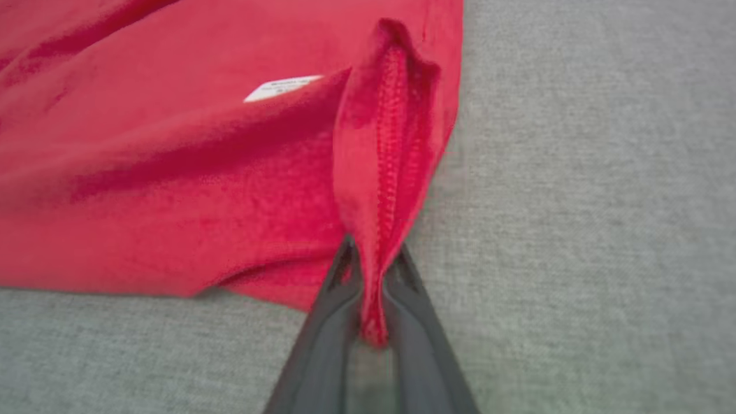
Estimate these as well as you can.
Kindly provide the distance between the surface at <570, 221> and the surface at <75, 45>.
about 25.4 centimetres
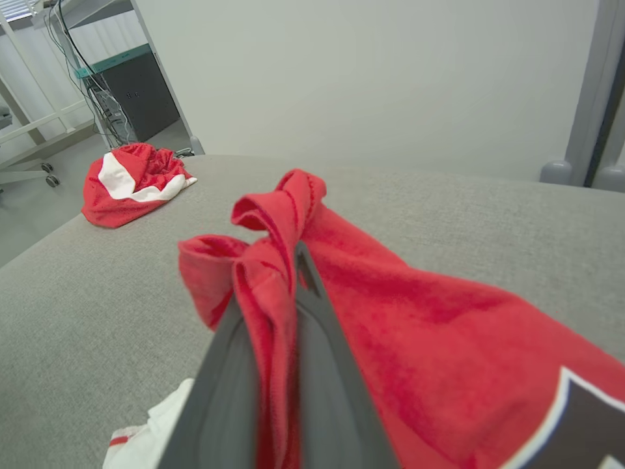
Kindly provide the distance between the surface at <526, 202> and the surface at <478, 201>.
about 3.6 centimetres
